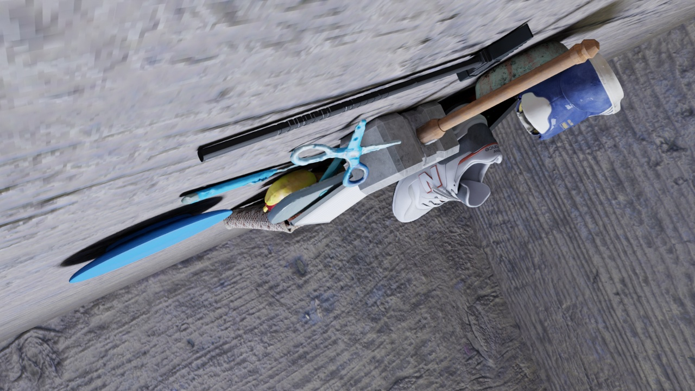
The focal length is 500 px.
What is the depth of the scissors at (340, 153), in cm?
60.1
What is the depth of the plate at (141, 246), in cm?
68.5
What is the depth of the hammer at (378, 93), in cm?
42.9
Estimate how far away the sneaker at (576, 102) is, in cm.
71.6
